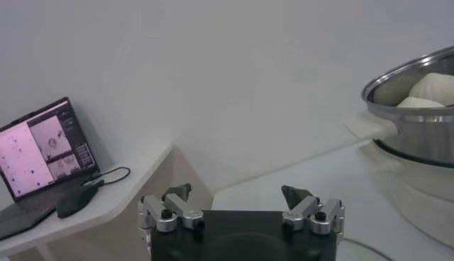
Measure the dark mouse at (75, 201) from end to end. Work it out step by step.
Real size ≈ 11.5 cm
Edges: (57, 212), (103, 185)
Size in the image = √((103 − 57)² + (212 − 185)²) = 53 px
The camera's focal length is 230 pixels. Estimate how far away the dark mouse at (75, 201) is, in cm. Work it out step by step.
Distance from the camera = focal length × real size / size in the image = 230 × 11.5 / 53 = 49.9 cm
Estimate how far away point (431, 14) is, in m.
0.56
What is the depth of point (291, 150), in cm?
69.9
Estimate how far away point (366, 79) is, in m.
0.62
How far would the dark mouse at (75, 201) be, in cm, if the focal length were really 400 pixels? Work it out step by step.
Distance from the camera = focal length × real size / size in the image = 400 × 11.5 / 53 = 86.8 cm
